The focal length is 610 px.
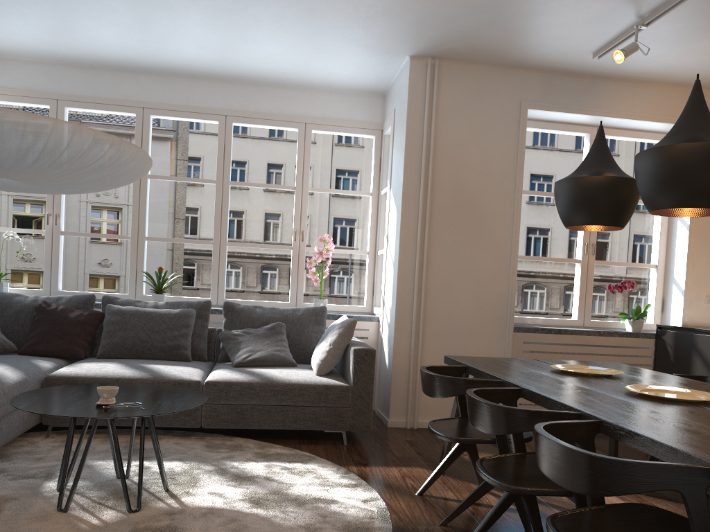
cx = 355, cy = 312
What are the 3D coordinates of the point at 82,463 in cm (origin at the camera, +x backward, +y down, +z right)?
(-265, 66, -118)

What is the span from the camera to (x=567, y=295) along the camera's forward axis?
49972 mm

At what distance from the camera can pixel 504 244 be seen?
474 cm

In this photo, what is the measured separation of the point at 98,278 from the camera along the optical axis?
5838 centimetres

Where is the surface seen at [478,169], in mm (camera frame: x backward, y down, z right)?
(-4679, -1090, 939)

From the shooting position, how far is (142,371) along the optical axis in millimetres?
3958

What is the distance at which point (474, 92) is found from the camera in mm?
4648

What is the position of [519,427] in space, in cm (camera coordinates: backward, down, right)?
(-206, 39, 55)

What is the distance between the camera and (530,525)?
2724mm

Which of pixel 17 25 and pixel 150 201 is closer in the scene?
pixel 17 25

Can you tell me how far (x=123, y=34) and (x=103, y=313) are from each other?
80.4 inches

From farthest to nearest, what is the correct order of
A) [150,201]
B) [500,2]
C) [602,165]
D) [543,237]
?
[150,201]
[543,237]
[500,2]
[602,165]

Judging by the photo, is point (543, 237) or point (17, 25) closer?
point (17, 25)

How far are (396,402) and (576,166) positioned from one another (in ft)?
166

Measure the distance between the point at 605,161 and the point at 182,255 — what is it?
192 feet

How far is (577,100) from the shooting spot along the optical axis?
15.6 ft

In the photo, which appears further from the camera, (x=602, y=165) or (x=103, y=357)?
(x=103, y=357)

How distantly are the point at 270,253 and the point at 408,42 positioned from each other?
5555cm

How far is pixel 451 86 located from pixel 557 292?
4818 cm

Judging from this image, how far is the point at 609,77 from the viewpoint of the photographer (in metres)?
4.76

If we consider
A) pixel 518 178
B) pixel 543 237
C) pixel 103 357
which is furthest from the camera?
pixel 543 237

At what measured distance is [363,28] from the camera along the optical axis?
13.5 feet

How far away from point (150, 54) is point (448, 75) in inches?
91.9
